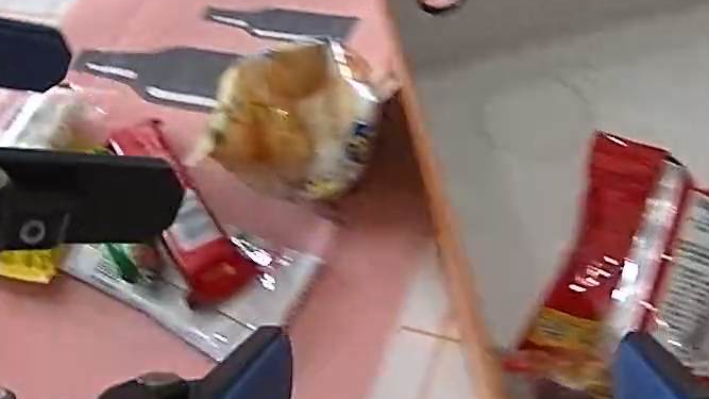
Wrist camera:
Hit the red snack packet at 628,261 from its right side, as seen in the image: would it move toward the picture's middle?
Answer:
yes
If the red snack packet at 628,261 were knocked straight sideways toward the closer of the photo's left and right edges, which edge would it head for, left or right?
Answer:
right
